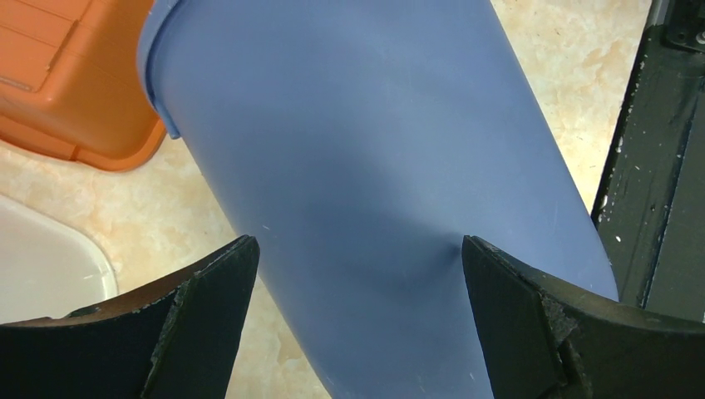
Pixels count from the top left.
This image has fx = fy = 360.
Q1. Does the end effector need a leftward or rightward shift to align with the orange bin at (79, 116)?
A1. left

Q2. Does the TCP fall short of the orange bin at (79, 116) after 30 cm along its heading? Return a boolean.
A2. False

